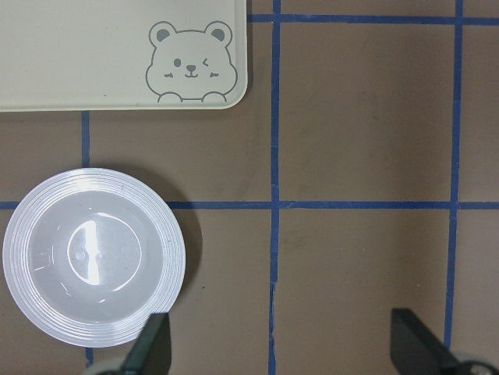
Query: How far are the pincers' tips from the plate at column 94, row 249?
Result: About 37.6 cm
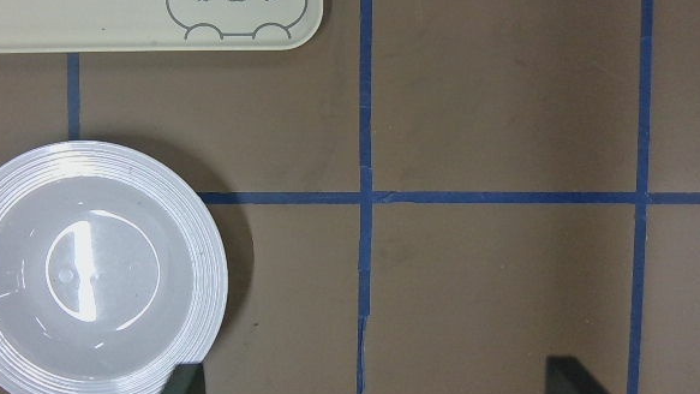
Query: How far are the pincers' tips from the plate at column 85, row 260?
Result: About 37.6 cm
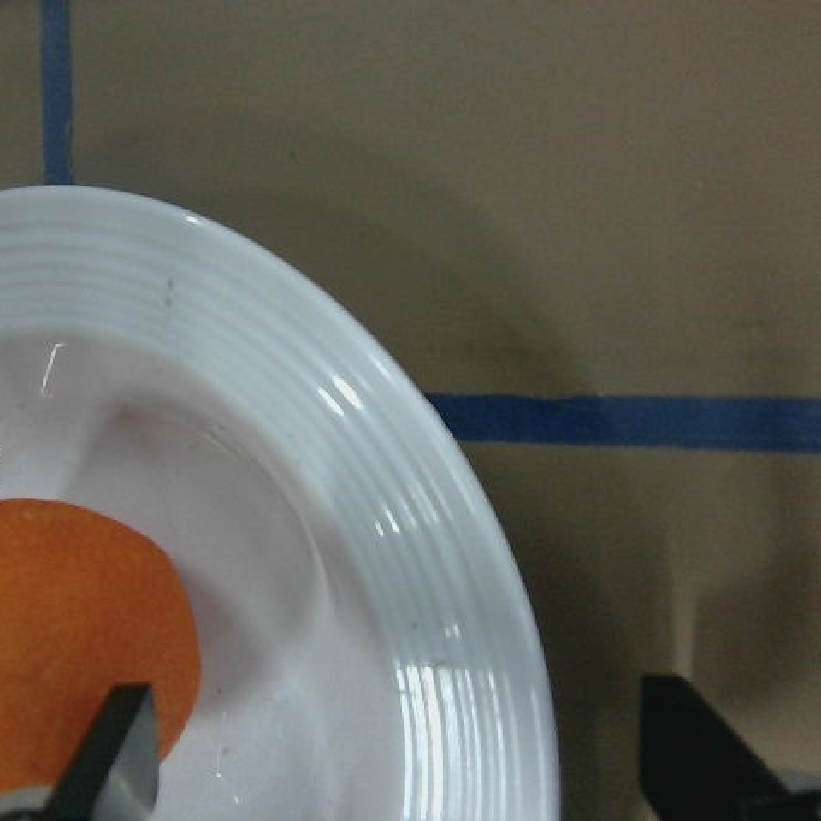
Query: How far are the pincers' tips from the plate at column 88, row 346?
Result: About 9.7 cm
